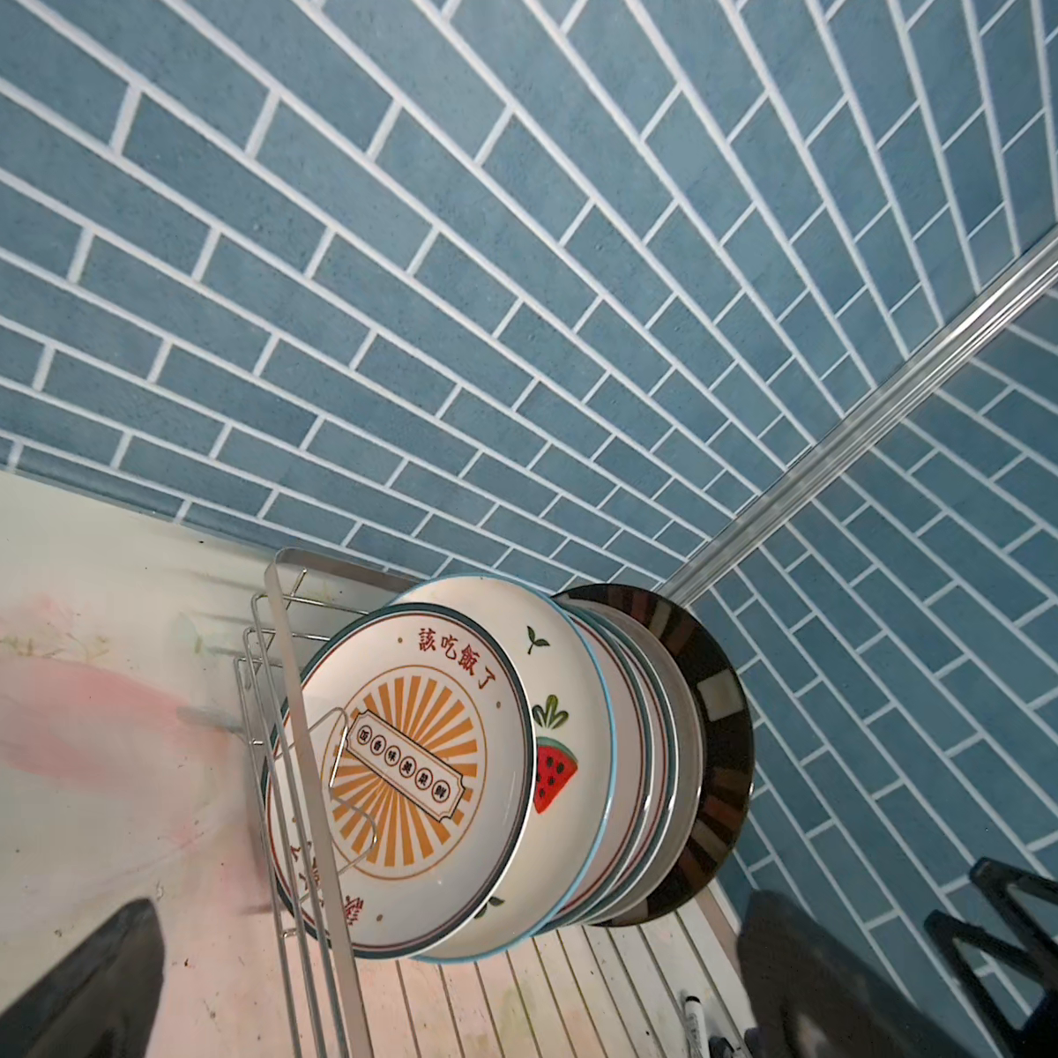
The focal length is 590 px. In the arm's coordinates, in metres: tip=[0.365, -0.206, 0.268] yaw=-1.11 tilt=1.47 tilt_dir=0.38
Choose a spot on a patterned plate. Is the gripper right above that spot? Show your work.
Patterned plate: at (411, 685)
Spot straight below the gripper: below the picture
Error right in the picture ≈ 0.082 m
Error up in the picture ≈ 0.221 m
Picture right, in the arm's axes = (cos(yaw), sin(yaw)) = (cos(-1.11), sin(-1.11)) = (0.445, -0.896)
Picture up, in the arm's axes = (-sin(yaw), cos(yaw)) = (0.896, 0.445)
Move = error right × picture right + error up × picture up = 0.082 × (0.445, -0.896) + 0.221 × (0.896, 0.445) = (0.235, 0.025) m
New position = tip + move = (0.365, -0.206) + (0.235, 0.025) = (0.600, -0.181) m
Length of the move = √(0.235² + 0.025²) = 0.236 m
Lined up (within 0.02 m)? 0.236 ≥ 0.02, so no
